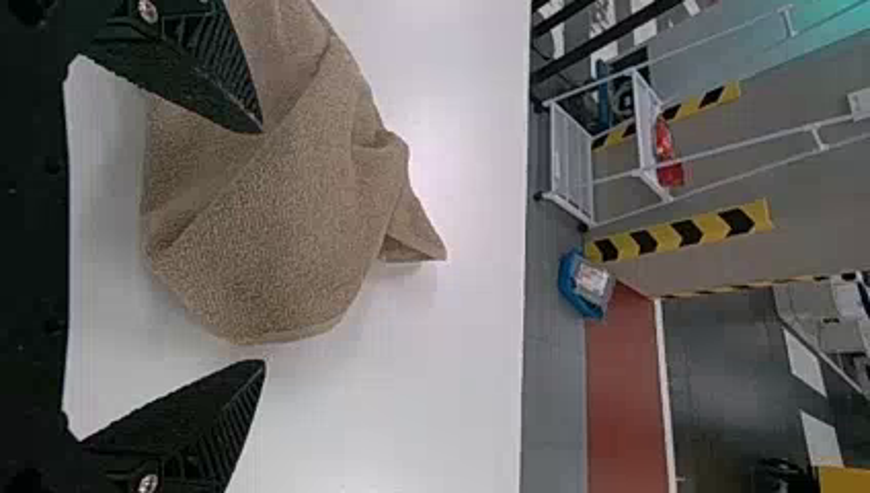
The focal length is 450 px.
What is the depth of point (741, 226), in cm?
180.6
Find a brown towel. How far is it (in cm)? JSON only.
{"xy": [275, 208], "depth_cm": 24.7}
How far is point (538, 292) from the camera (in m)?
1.939
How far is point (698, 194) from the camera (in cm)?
196.9
